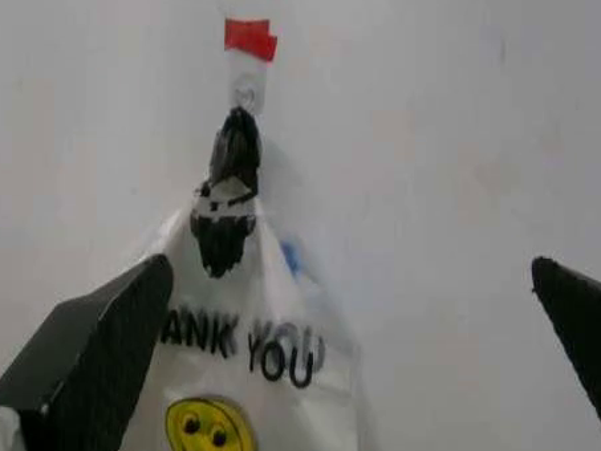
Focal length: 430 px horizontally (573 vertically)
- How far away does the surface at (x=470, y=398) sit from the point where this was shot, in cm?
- 42.6 cm
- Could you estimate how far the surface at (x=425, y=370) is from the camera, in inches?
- 17.1 in
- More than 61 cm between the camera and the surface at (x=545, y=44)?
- no
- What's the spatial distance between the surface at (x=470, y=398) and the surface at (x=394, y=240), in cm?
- 14.2 cm
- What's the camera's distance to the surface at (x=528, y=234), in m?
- 0.421 m
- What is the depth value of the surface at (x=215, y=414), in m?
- 0.452 m
